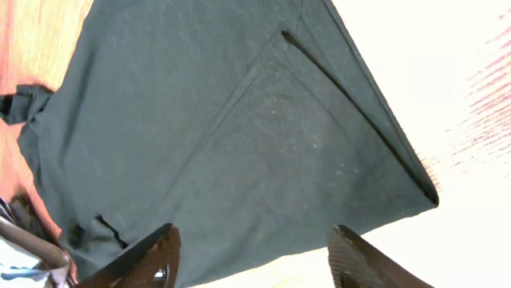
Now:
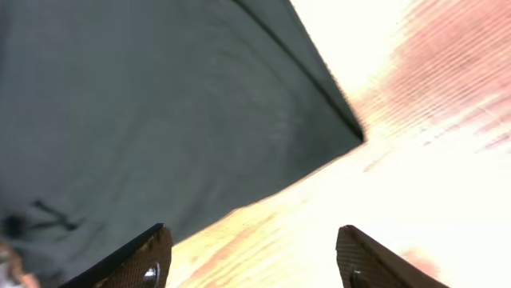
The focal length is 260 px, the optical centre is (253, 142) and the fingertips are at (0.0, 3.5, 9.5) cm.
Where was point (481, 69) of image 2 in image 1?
out of view
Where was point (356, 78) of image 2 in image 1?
[427, 134]
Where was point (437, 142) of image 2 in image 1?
out of view
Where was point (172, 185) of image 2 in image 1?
[219, 220]
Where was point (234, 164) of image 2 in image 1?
[284, 208]
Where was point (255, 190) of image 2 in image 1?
[305, 239]
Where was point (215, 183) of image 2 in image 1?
[263, 225]
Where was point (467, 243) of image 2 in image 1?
out of view
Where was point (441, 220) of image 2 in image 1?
out of view
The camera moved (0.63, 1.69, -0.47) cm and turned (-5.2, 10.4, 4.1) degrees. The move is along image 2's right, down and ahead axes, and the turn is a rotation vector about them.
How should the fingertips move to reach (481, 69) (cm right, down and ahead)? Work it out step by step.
Match in image 1: out of view, so can't triangulate
Depth: about 15.4 cm
Right of the camera: about 13.7 cm
Down from the camera: about -4.4 cm
Offset = (right, down, depth) - fingertips = (13.7, -4.4, 15.4) - (0.0, 3.5, 9.5) = (13.7, -7.9, 5.9) cm
Would the fingertips close on that exact spot? no
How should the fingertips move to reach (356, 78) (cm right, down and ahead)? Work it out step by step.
Match in image 1: (427, 134)
Lens distortion: small
With the camera's turn undone = (427, 134) rotated by (5.2, -10.4, -4.1) degrees = (365, 102)
Shift in y = 102 - 78 = 24 px
Pixels from centre = 102 - 142 = -40 px
Depth = (focal length * move down - pixels from centre * move ahead) / shift = (260 * 1.69 - (-40) * (-0.47)) / 24 = (439.4 - 18.8) / 24 = 420.6 / 24 = 17.5 cm
Right of the camera = (x - centre x) * depth / focal length = (356 - 253) * 17.5 / 260 = 6.9 cm
Down from the camera = (y - centre y) * depth / focal length = (78 - 142) * 17.5 / 260 = -4.3 cm
Offset = (right, down, depth) - fingertips = (6.9, -4.3, 17.5) - (0.0, 3.5, 9.5) = (6.9, -7.8, 8.0) cm
Would the fingertips close on that exact spot? no
